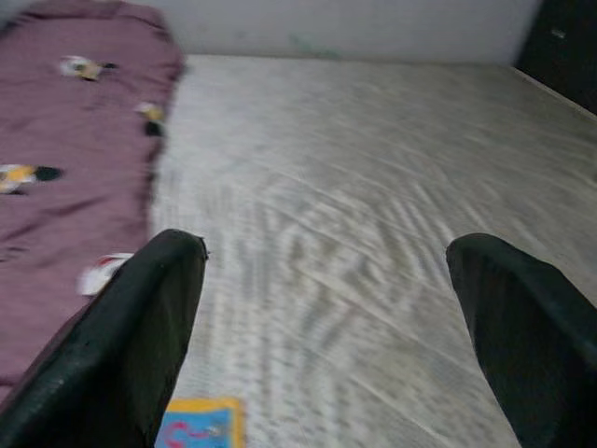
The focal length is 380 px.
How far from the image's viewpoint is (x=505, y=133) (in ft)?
3.215

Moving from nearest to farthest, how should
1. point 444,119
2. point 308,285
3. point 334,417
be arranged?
point 334,417 → point 308,285 → point 444,119

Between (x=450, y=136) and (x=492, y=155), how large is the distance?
0.110 metres

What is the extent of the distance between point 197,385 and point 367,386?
0.617ft

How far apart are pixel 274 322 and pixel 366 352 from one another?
0.388 feet

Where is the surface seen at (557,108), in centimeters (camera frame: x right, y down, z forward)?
(77.8, -34.3, 115.0)

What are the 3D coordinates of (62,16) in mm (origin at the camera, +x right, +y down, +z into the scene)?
(-659, -569, 1048)

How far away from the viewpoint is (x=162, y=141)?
78.8 cm

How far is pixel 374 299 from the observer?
1.716 feet

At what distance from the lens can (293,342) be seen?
46.2 cm

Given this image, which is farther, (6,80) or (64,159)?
(6,80)

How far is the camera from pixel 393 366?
449mm

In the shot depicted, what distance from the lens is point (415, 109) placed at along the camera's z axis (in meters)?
1.047

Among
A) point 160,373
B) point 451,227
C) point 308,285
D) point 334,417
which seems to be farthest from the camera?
point 451,227

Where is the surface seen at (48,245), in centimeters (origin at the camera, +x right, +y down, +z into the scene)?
(-34.6, 3.3, 51.6)

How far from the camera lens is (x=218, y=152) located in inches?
30.89

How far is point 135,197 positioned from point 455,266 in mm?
593

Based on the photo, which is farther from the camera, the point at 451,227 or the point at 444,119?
the point at 444,119

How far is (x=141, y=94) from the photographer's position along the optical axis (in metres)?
0.882

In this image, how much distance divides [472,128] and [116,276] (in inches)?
42.13

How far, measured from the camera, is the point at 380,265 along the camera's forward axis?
0.575m

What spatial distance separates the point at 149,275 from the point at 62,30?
1234 millimetres
